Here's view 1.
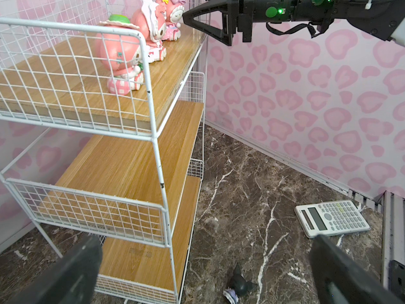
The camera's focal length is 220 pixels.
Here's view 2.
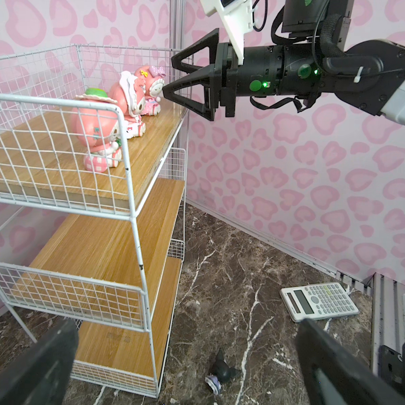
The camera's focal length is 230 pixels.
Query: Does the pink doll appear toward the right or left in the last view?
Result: left
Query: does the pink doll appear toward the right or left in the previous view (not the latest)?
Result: left
